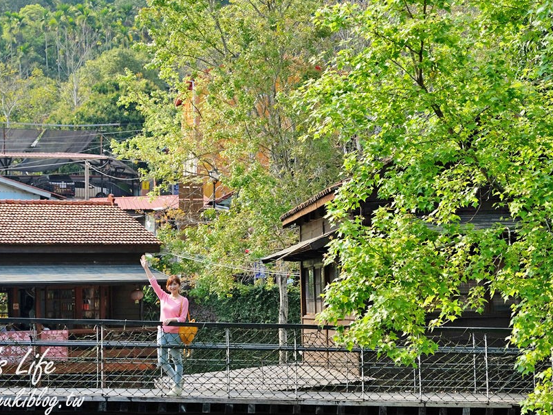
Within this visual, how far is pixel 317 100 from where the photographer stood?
11.7 metres

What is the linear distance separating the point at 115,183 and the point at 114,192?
2.44ft

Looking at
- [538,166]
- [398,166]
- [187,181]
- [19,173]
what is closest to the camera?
[538,166]

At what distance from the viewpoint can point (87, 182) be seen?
48984 mm

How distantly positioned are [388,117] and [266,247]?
16.3 m

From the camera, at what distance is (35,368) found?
565 inches

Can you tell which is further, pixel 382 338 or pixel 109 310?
pixel 109 310

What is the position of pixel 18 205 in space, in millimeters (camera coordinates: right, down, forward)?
(-7969, -64, 27469)

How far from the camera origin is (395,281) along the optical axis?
36.4 ft

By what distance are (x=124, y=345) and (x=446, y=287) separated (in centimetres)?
539

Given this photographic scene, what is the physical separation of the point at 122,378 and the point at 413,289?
12.0m

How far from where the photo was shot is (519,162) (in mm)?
10675

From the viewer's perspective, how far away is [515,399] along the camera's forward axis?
1435cm

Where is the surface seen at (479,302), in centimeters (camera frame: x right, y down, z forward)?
(267, 125, 1179)

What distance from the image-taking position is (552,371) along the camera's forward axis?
1142cm

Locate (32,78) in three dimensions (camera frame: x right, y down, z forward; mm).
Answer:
(-20329, -10723, 74165)

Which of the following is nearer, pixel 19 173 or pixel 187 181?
pixel 187 181

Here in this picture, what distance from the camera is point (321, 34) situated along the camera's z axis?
28.2 metres

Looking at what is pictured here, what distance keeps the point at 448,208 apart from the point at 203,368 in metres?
20.5

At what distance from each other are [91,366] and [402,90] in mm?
12752

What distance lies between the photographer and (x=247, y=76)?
87.4 feet

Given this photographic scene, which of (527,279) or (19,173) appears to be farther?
(19,173)

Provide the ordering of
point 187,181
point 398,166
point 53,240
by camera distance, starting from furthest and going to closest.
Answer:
point 187,181 → point 53,240 → point 398,166
